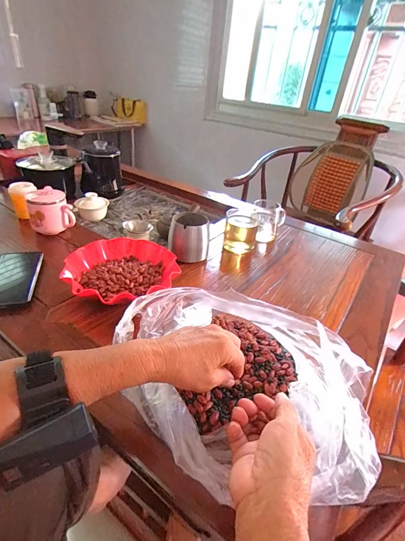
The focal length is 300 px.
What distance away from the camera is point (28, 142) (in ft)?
3.845

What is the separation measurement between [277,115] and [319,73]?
0.322m

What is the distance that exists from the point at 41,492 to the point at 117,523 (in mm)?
728

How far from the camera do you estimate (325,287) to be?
1.986 feet

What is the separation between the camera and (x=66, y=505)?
11.10 inches

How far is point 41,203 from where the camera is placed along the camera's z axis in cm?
63.0

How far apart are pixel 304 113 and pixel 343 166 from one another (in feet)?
1.857

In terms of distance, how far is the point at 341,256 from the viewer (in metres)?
0.729

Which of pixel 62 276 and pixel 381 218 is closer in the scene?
pixel 62 276

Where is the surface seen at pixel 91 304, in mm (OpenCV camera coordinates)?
(-187, 57, 502)

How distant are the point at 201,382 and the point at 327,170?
4.908 feet

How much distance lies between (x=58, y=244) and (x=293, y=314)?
0.541 m

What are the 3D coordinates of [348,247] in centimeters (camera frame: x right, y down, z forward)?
(37.7, -5.9, 77.0)

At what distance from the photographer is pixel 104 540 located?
2.538ft

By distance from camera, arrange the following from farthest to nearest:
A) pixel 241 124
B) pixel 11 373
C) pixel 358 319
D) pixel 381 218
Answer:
pixel 241 124 > pixel 381 218 > pixel 358 319 > pixel 11 373

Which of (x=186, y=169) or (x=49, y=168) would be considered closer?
(x=49, y=168)

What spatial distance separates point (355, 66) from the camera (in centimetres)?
157.8

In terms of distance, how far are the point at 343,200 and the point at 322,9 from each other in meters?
1.040

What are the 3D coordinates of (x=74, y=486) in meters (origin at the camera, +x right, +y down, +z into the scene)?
(-0.124, 0.210, 0.290)

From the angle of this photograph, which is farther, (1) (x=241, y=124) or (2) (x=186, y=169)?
(2) (x=186, y=169)

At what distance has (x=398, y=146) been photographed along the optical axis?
1550 millimetres

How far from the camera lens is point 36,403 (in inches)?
9.72

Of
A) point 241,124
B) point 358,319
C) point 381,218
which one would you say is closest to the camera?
point 358,319
